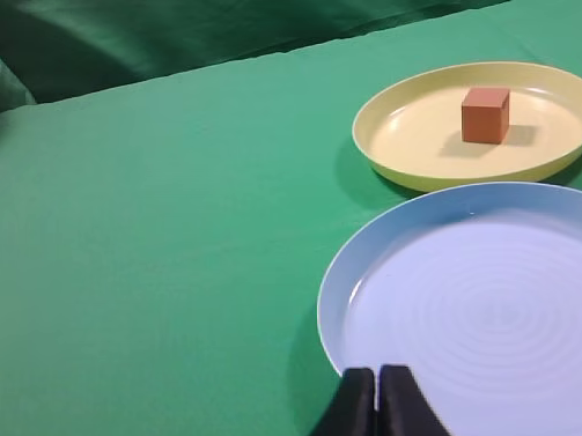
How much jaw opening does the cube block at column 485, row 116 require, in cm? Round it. 4 cm.
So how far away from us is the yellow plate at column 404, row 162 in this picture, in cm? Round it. 46 cm.
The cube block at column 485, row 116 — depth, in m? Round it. 0.45 m.
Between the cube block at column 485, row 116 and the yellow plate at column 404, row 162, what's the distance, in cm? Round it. 7 cm.
